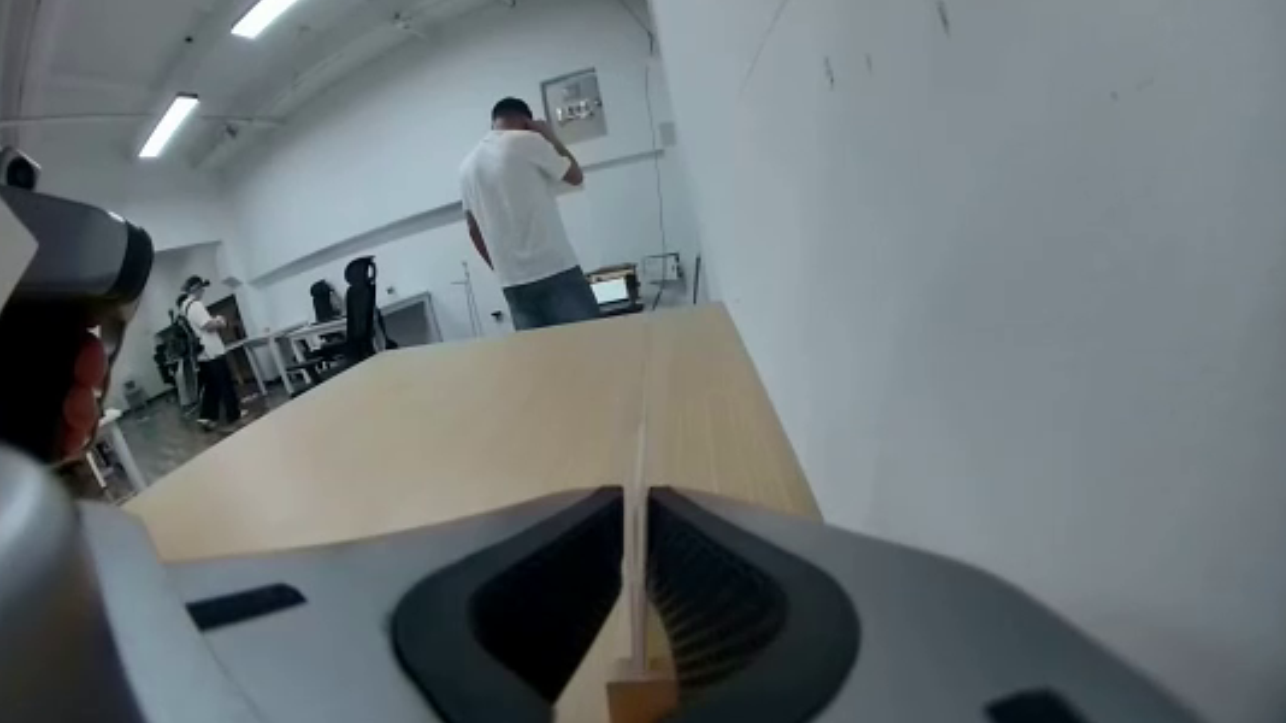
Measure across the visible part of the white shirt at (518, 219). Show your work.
Actual size ≈ 65.1 cm
Edge pixels: (512, 132), (523, 283)
Size in pixels = √((523 − 512)² + (283 − 132)²) = 151 px
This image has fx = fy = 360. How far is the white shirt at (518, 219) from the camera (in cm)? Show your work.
Distance from the camera = focal length × actual size / size in pixels = 360 × 65.1 / 151 = 155.2 cm
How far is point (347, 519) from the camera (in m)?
0.286
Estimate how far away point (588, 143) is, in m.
2.651
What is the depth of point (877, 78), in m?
0.092
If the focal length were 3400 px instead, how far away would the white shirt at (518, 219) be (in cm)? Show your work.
Distance from the camera = focal length × actual size / size in pixels = 3400 × 65.1 / 151 = 1465.8 cm
